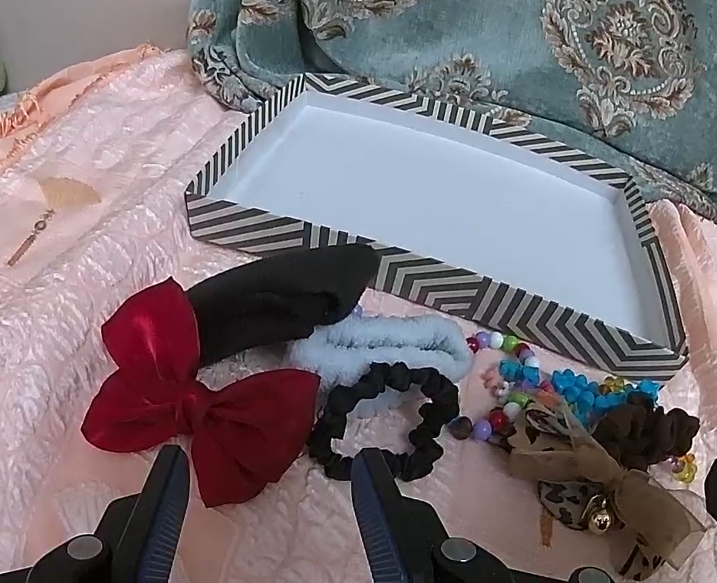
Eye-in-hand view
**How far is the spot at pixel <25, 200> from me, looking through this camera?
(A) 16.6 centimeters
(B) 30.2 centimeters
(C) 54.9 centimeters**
B

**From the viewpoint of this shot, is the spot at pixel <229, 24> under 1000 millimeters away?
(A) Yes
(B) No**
A

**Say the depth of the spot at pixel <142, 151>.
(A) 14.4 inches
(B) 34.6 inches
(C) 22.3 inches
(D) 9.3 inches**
A

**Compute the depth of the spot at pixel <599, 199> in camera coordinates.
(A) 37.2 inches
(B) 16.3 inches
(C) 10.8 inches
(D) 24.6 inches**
B

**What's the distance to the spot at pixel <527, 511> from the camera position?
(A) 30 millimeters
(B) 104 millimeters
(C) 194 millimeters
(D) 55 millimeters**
C

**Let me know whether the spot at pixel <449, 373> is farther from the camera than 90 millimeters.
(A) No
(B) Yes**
B

